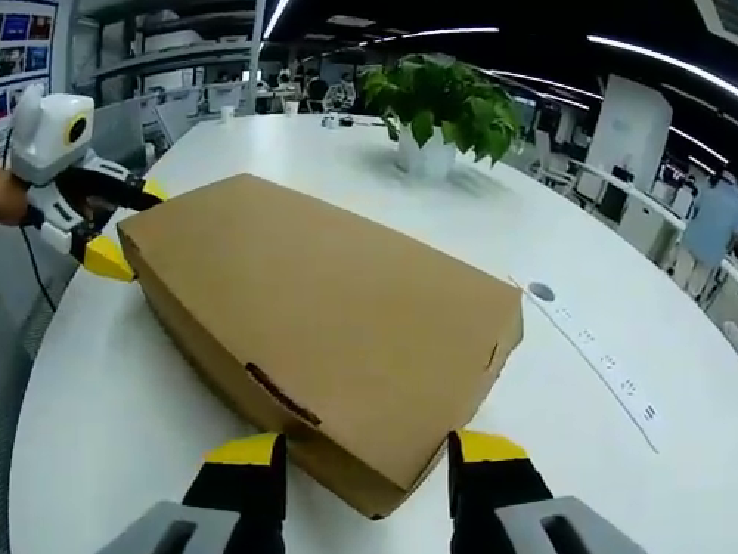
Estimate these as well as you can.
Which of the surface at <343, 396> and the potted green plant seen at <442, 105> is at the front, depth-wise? The surface at <343, 396> is the nearer one.
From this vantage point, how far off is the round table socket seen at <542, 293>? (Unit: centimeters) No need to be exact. Somewhere near 36cm.
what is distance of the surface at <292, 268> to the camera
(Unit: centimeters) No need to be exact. About 17cm.
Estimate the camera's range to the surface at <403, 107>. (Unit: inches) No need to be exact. Roughly 23in.
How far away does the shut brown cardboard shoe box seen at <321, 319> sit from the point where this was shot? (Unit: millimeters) Its depth is about 142mm.
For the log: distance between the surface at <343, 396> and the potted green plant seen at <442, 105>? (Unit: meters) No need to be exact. About 0.61m apart.
